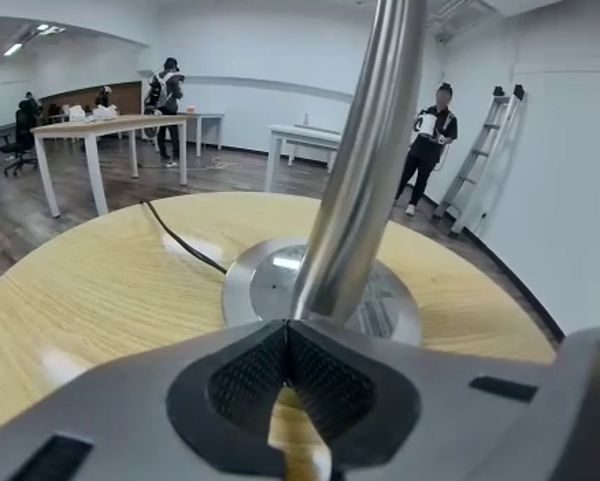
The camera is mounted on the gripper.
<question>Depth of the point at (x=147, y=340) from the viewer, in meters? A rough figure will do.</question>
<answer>The point at (x=147, y=340) sits about 0.12 m away.</answer>
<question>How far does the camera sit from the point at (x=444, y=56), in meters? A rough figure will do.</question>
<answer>That's 2.58 m.</answer>
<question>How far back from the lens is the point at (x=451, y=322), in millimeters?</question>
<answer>It's 191 mm away.</answer>
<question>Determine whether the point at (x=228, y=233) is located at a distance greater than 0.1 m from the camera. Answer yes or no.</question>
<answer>yes</answer>
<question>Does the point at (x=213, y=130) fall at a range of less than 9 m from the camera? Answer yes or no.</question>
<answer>yes</answer>
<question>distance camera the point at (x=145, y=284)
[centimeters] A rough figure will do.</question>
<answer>The point at (x=145, y=284) sits about 17 cm away.</answer>
